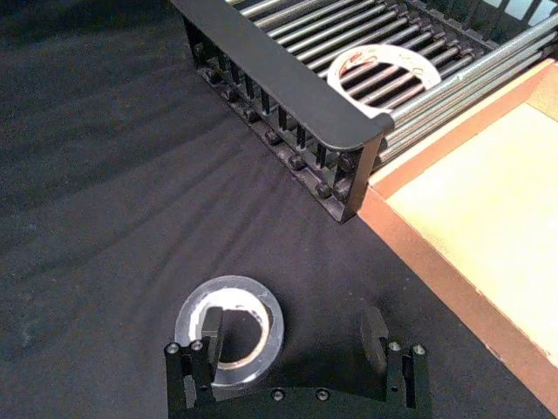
Checking: how far is point [433, 223] from my camera right now? In mm, please. Format: JSON
Answer: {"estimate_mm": 238}
Work out how far the silver tape located at [228, 289] is from point [527, 208]. In mm, please. Format: JSON
Answer: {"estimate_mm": 215}
Of point [182, 119] and point [359, 154], which lies nearer to the camera? Format: JSON
Answer: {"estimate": "point [359, 154]"}
